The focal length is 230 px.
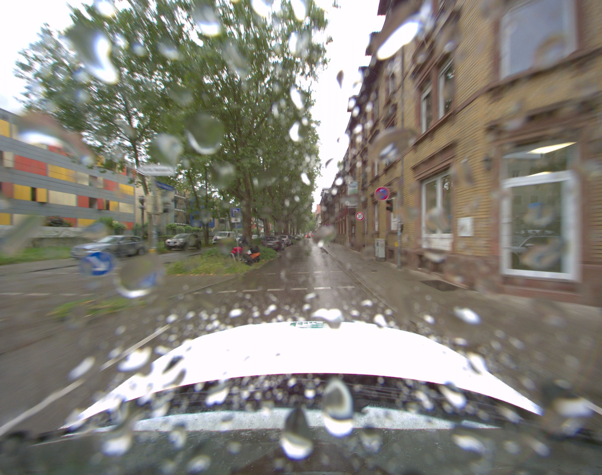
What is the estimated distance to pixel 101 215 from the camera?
2989 cm

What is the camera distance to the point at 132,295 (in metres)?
5.76

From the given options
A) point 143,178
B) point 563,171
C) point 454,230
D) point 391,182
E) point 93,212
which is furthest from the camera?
point 93,212

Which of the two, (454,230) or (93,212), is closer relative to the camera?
(454,230)

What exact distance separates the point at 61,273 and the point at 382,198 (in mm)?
10272

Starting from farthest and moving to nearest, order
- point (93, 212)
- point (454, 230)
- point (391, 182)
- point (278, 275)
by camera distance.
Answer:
point (93, 212) → point (391, 182) → point (278, 275) → point (454, 230)

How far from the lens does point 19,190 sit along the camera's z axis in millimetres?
21483

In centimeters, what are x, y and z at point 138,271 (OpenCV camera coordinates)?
(-433, 91, 583)

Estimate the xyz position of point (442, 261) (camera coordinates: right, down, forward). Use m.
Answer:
(4.28, 0.79, 7.04)

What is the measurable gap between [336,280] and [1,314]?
315 inches

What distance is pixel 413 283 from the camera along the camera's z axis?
22.0ft

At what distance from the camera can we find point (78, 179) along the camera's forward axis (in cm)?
2696

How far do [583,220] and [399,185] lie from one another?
624 centimetres

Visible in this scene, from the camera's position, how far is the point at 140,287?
5.82m

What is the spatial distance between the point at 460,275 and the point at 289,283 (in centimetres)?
498

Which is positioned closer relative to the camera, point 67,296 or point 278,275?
point 67,296

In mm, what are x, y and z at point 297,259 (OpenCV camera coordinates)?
(-496, 1518, 15115)

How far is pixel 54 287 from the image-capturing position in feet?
16.5

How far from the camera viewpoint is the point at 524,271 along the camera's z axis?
529 cm

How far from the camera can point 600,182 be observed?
14.2 feet

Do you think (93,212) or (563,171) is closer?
(563,171)

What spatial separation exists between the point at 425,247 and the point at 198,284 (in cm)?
828

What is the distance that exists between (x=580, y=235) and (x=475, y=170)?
234 cm
